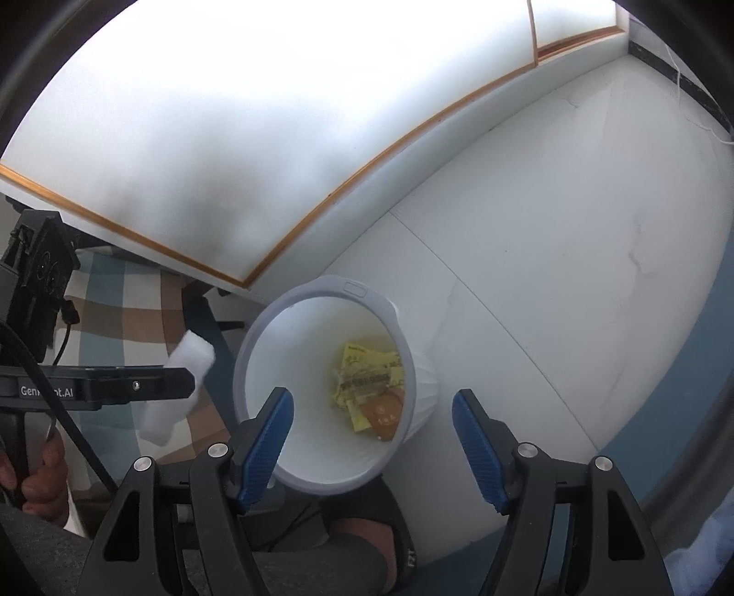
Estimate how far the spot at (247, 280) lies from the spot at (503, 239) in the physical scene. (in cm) Just about 43.3 cm.
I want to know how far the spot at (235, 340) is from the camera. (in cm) It's roughly 58.4 cm from the lens.
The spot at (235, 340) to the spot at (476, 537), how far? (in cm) I'd say 61.4 cm.
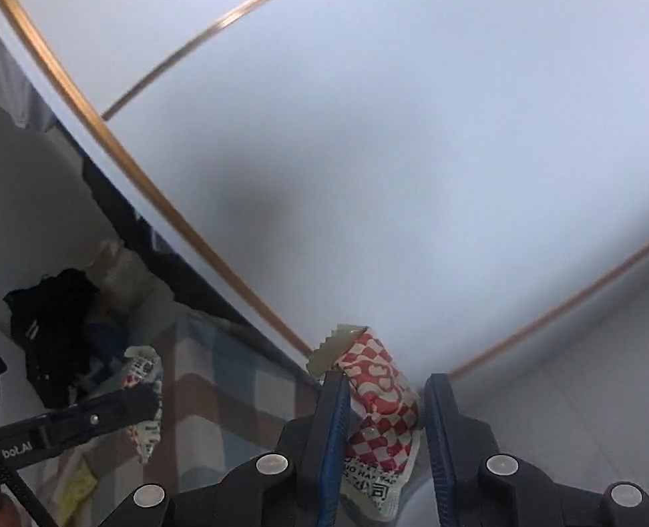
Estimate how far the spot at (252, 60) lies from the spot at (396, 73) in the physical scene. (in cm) Just about 12.6 cm.
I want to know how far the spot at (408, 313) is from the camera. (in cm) It's roughly 50.0 cm from the lens.
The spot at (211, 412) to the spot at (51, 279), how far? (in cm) I'd say 153.4 cm.
